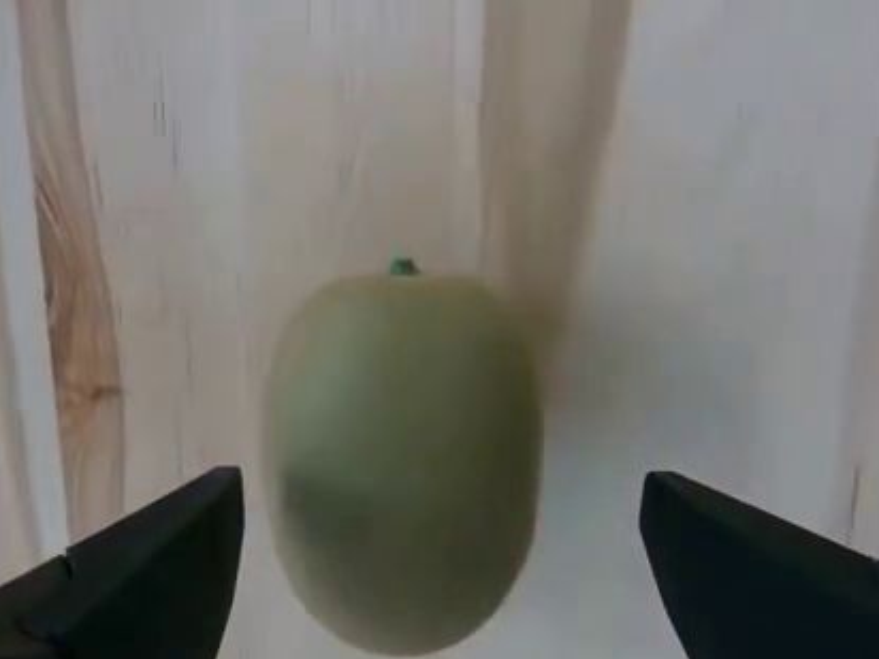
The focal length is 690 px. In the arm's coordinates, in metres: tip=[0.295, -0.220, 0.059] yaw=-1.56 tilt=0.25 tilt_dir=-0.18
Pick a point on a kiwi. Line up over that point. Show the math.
Kiwi: pixel (402, 459)
Spot straight below the gripper: (436, 499)
Offset right in the image: about -0.006 m
Offset up in the image: about 0.006 m
Image right, in the arm's axes = (cos(yaw), sin(yaw)) = (cos(-1.56), sin(-1.56)) = (0.011, -1.000)
Image up, in the arm's axes = (-sin(yaw), cos(yaw)) = (1.000, 0.011)
Move = offset right * image right + offset up * image up = -0.006 * (0.011, -1.000) + 0.006 * (1.000, 0.011) = (0.006, 0.006) m
New position = tip + move = (0.295, -0.220) + (0.006, 0.006) = (0.301, -0.214) m
Length of the move = sqrt(0.006^2 + 0.006^2) = 0.008 m
Lined up already (within 0.02 m)? 0.008 < 0.02, so yes
